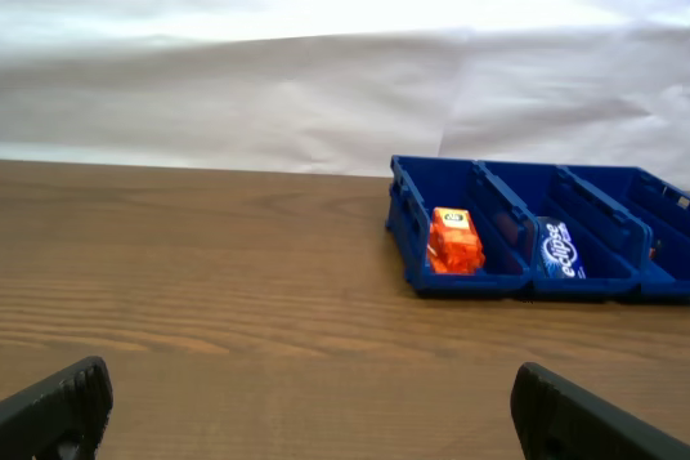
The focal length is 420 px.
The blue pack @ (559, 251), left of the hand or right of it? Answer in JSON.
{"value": "right"}
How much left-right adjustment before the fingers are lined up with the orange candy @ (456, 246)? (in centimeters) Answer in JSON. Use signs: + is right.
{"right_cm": 12.7}
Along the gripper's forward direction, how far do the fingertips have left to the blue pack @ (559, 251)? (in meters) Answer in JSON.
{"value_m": 0.296}
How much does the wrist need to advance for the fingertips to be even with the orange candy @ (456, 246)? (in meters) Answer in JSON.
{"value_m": 0.285}
